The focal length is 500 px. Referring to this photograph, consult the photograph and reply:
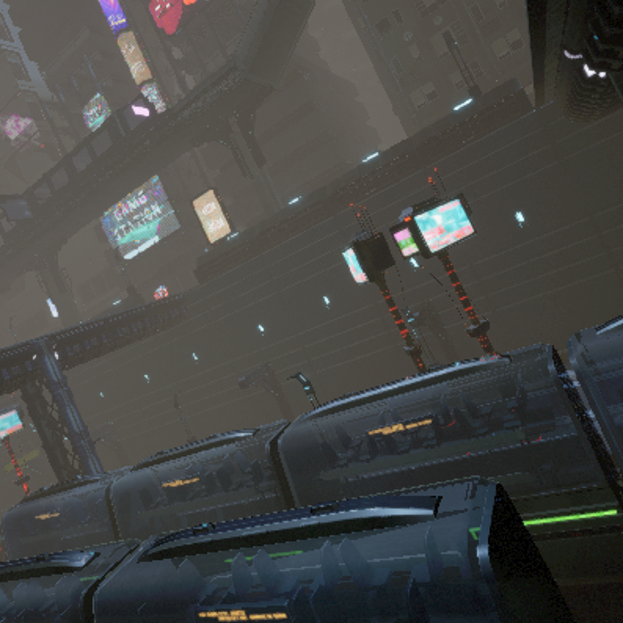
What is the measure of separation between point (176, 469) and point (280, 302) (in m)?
15.7

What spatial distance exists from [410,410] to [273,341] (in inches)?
433

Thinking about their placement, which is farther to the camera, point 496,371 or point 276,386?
point 276,386

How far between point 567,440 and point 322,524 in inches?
360

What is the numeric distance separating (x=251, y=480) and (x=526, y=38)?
33.3 meters

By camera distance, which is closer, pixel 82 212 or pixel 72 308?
pixel 82 212

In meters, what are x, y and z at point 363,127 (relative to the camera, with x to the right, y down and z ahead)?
(5.13, -19.10, 51.70)

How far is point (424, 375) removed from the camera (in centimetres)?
1420

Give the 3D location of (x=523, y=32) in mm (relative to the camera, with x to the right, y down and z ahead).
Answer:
(13820, -18570, 33841)

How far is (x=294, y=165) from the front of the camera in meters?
43.0

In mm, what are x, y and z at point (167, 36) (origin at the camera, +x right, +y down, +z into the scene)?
(-13772, -26101, 44671)

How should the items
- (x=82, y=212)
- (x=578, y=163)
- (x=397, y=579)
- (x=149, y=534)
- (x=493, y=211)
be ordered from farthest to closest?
1. (x=82, y=212)
2. (x=493, y=211)
3. (x=578, y=163)
4. (x=149, y=534)
5. (x=397, y=579)

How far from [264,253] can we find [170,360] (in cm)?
1274

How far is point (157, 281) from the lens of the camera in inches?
2041

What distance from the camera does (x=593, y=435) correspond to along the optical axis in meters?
13.3

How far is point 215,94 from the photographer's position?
33615 millimetres

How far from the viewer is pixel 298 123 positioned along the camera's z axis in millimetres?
41911

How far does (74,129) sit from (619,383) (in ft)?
170

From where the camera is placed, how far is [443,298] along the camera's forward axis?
3014 centimetres

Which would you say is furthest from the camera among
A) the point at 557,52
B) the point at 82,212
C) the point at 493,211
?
the point at 82,212

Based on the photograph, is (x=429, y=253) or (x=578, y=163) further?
(x=578, y=163)

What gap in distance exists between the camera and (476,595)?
8304mm

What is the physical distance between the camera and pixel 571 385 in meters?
13.7
